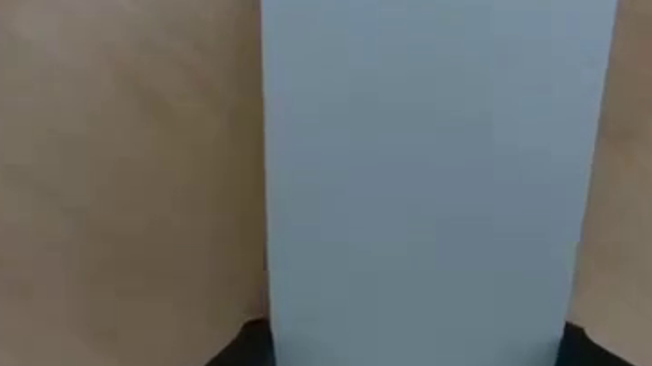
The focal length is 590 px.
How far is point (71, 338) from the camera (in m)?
0.115
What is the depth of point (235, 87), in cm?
9.9
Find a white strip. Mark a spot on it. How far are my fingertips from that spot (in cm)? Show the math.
Where the fingertips would meet: at (407, 350), depth ≈ 10.9 cm
White strip: at (440, 22), depth ≈ 8.3 cm
Ahead = object depth − fingertip depth = 8.3 − 10.9 = -2.6 cm
Right of the fingertips ≈ 0.2 cm
Down from the fingertips ≈ -5.1 cm
Total distance = √(ahead² + right² + down²) = √((-2.6)² + 0.2² + (-5.1)²) = 5.7 cm
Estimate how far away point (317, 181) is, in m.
0.090
